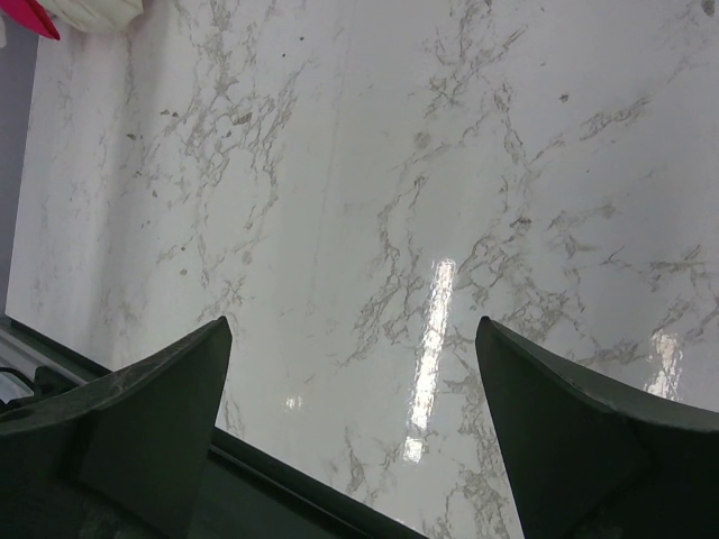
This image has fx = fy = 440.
distance camera the spot at <149, 328>
Measure in m.
0.487 m
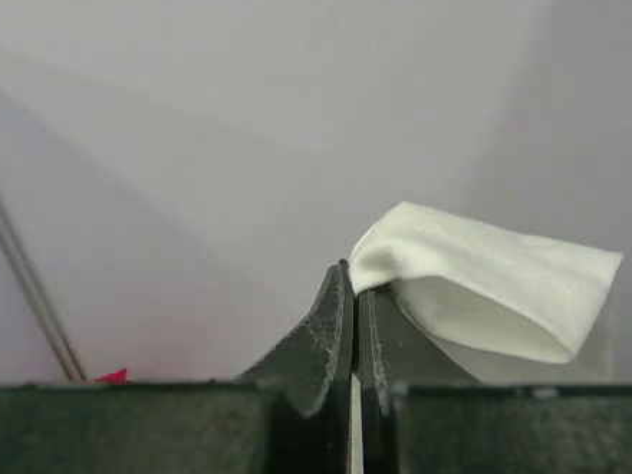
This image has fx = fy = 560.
distance camera the spot at <72, 76>
Measure in m.
0.960 m
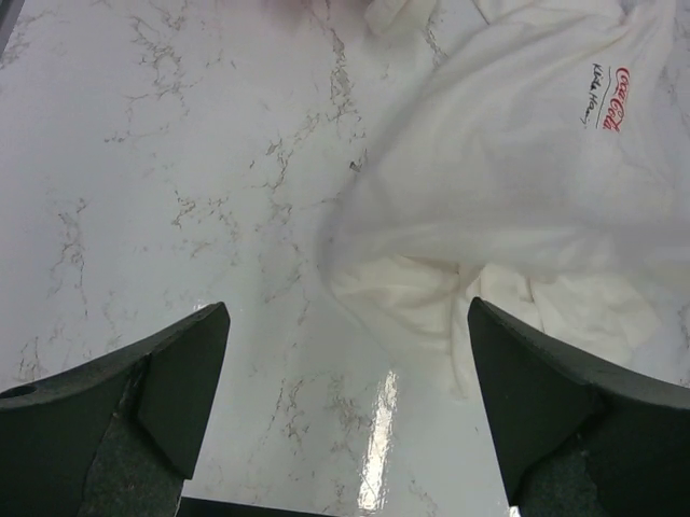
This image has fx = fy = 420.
distance camera the spot at <229, 35>
Measure in m.
0.369 m
